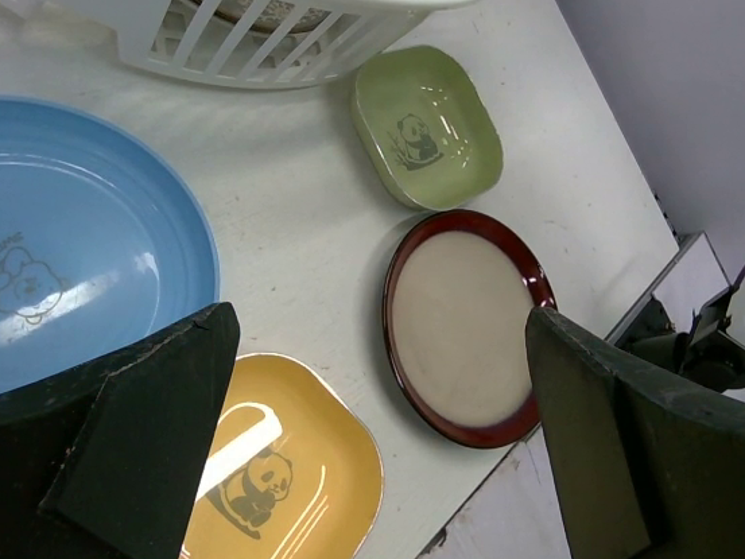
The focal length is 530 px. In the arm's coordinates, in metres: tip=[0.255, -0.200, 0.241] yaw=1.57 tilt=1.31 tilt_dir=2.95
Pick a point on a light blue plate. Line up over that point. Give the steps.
Light blue plate: at (99, 252)
Going straight down, the gripper lands at: (179, 389)
Gap right in the picture ≈ -0.058 m
Gap up in the picture ≈ 0.075 m
Picture right, in the arm's axes = (cos(yaw), sin(yaw)) = (cos(1.57), sin(1.57)) = (0.001, 1.000)
Picture up, in the arm's axes = (-sin(yaw), cos(yaw)) = (-1.000, 0.001)
Move = gap right · picture right + gap up · picture up = -0.058 · (0.001, 1.000) + 0.075 · (-1.000, 0.001) = (-0.075, -0.058) m
Goal = tip + move = (0.255, -0.200) + (-0.075, -0.058) = (0.180, -0.258) m
Distance to move = √((-0.075)² + (-0.058)²) = 0.095 m
Lined up already (within 0.02 m)? 0.095 ≥ 0.02, so no
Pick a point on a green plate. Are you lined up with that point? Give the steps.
Green plate: at (427, 132)
Going straight down, the gripper lands at: (179, 389)
Gap right in the picture ≈ 0.185 m
Gap up in the picture ≈ 0.247 m
Picture right, in the arm's axes = (cos(yaw), sin(yaw)) = (cos(1.57), sin(1.57)) = (0.001, 1.000)
Picture up, in the arm's axes = (-sin(yaw), cos(yaw)) = (-1.000, 0.001)
Move = gap right · picture right + gap up · picture up = 0.185 · (0.001, 1.000) + 0.247 · (-1.000, 0.001) = (-0.247, 0.185) m
Goal = tip + move = (0.255, -0.200) + (-0.247, 0.185) = (0.008, -0.015) m
Distance to move = √((-0.247)² + 0.185²) = 0.309 m
Lined up (within 0.02 m)? 0.309 ≥ 0.02, so no
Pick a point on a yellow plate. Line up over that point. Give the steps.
Yellow plate: at (290, 489)
Going straight down, the gripper lands at: (179, 389)
Gap right in the picture ≈ 0.078 m
Gap up in the picture ≈ -0.058 m
Picture right, in the arm's axes = (cos(yaw), sin(yaw)) = (cos(1.57), sin(1.57)) = (0.001, 1.000)
Picture up, in the arm's axes = (-sin(yaw), cos(yaw)) = (-1.000, 0.001)
Move = gap right · picture right + gap up · picture up = 0.078 · (0.001, 1.000) + (-0.058) · (-1.000, 0.001) = (0.058, 0.078) m
Goal = tip + move = (0.255, -0.200) + (0.058, 0.078) = (0.313, -0.122) m
Distance to move = √(0.058² + 0.078²) = 0.097 m
Lined up already (within 0.02 m)? 0.097 ≥ 0.02, so no
